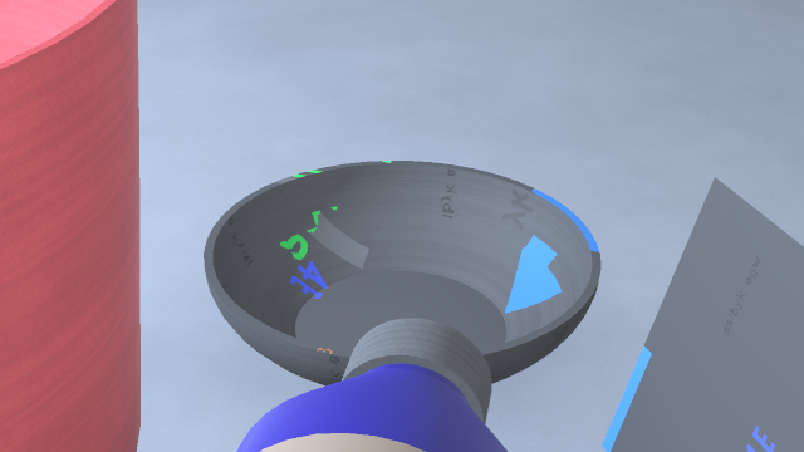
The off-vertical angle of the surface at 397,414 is 82°.
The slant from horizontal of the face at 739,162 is 0°.
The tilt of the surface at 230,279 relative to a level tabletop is 56°.
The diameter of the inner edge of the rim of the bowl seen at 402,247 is 94 mm.
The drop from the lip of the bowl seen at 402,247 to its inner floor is 23 mm.
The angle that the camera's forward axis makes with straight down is 61°.
